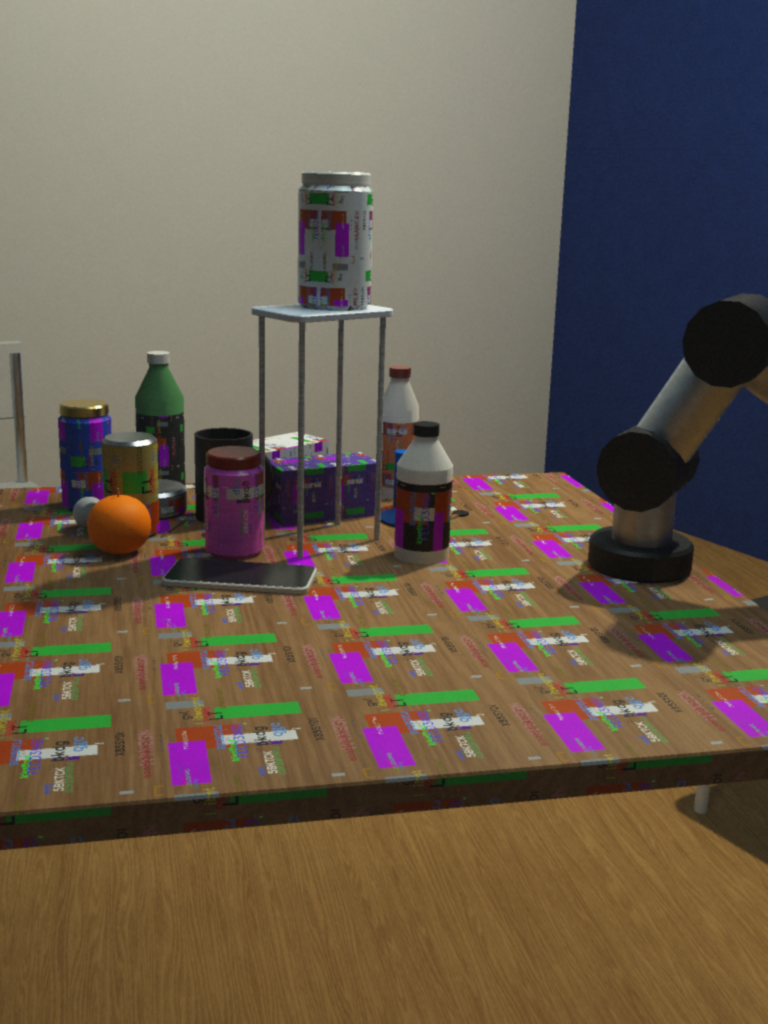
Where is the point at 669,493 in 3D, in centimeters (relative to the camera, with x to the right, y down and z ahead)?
(31.5, -2.0, 128.9)

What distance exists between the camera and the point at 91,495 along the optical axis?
151.5 cm

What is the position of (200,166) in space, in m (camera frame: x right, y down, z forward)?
(-0.623, -1.172, 3.969)

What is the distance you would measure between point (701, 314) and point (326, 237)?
419 mm

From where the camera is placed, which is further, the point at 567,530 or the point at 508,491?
the point at 508,491

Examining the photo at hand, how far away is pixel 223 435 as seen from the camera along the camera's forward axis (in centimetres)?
153.3

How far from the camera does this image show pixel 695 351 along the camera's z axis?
4.065 ft

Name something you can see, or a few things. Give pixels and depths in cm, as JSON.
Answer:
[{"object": "bottle", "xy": [423, 499], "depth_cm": 134.5}]

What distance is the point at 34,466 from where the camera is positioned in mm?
3909

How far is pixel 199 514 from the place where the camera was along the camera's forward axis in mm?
1504

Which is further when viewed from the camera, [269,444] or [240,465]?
[269,444]

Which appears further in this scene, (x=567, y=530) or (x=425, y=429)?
(x=567, y=530)

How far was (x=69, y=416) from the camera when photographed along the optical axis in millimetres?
1489

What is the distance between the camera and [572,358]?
16.254 ft

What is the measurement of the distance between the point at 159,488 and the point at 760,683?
803 mm

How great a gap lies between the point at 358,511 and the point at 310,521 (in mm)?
68

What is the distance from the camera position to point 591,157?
15.445 feet

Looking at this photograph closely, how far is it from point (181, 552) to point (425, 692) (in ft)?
1.52
